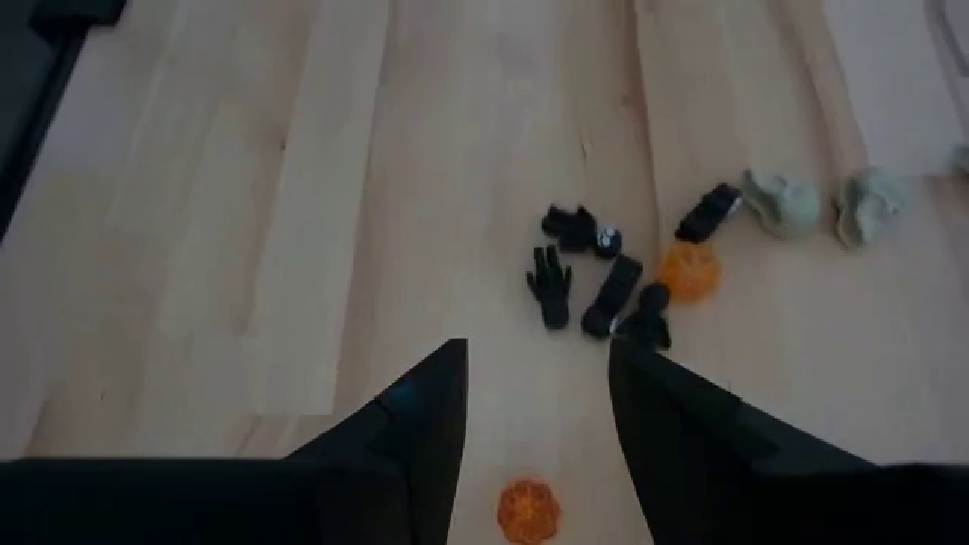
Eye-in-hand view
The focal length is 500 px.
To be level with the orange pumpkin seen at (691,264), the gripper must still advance 90 millimeters.
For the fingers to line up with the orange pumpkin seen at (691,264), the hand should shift 72 millimeters to the right.
